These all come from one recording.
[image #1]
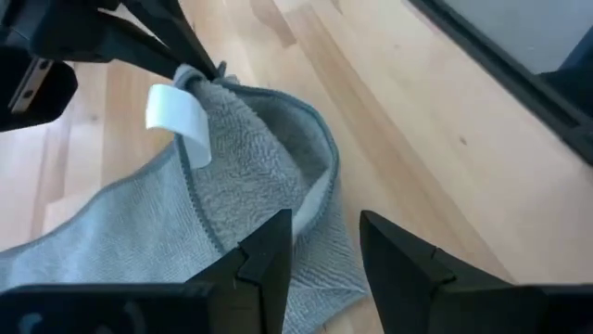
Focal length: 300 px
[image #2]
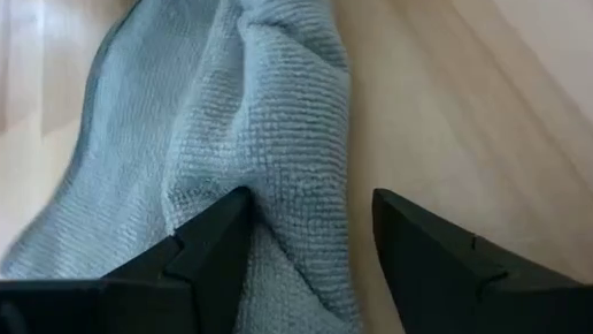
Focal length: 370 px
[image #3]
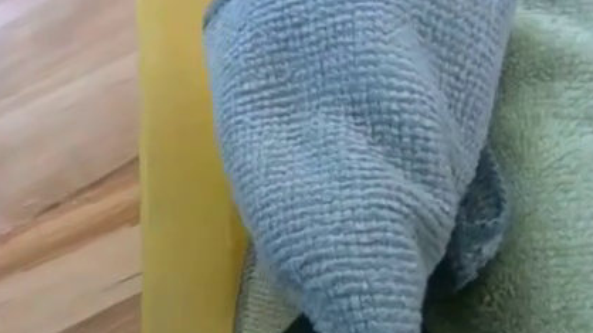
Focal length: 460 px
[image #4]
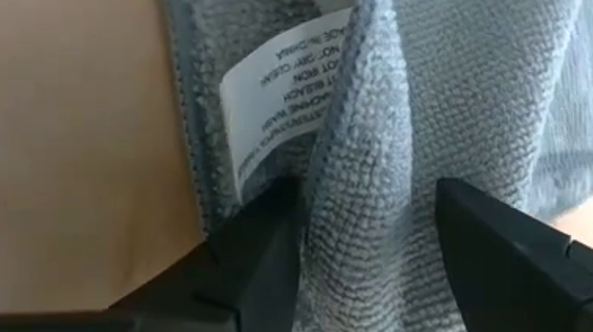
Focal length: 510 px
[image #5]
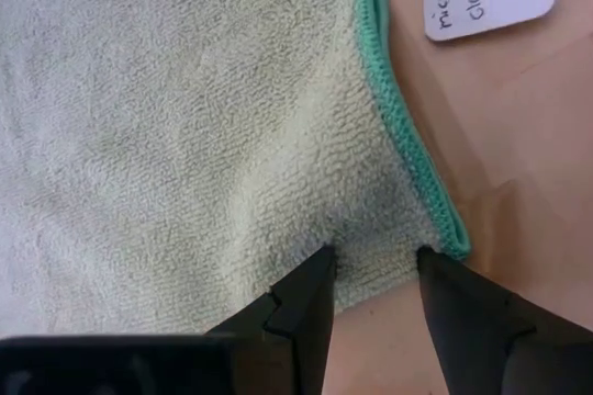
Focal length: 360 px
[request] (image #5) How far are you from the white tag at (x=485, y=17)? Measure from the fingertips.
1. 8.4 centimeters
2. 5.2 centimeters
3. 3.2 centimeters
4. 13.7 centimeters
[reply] 1. 8.4 centimeters
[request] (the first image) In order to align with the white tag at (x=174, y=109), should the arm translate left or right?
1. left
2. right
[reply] 1. left
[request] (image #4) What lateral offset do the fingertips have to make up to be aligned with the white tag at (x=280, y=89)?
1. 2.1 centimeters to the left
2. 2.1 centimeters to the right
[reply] 1. 2.1 centimeters to the left
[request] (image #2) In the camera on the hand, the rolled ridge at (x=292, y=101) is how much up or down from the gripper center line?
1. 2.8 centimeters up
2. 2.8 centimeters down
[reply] 1. 2.8 centimeters up
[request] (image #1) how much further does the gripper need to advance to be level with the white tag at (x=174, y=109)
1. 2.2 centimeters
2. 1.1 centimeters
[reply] 1. 2.2 centimeters
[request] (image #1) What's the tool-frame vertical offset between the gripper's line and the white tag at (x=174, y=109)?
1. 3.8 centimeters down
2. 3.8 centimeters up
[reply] 2. 3.8 centimeters up
